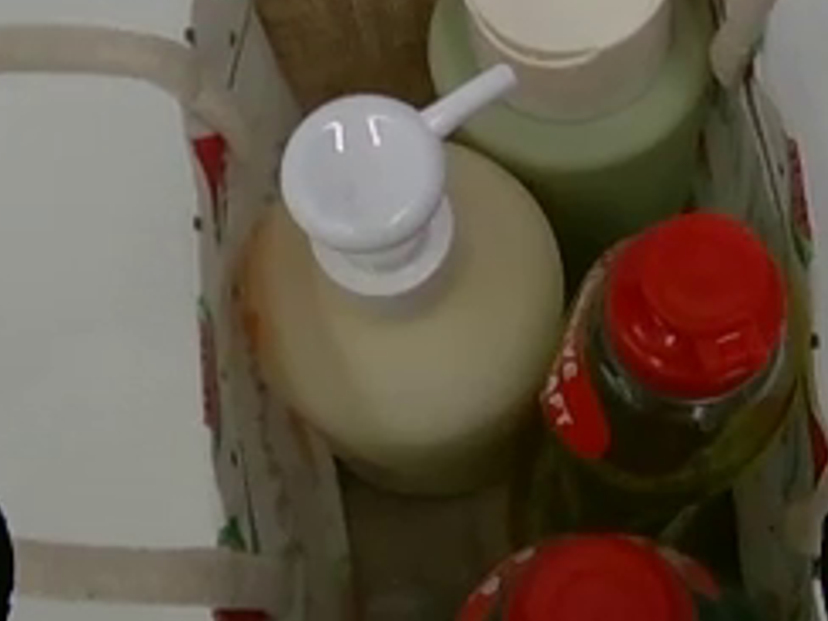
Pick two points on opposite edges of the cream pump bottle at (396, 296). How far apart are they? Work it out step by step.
Real size ≈ 7.3 cm
Edges: (249, 325), (559, 265)
Size in pixels = √((559 − 249)² + (325 − 265)²) = 316 px
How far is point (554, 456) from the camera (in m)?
0.27
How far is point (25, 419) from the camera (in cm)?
44.1
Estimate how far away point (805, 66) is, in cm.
44.7
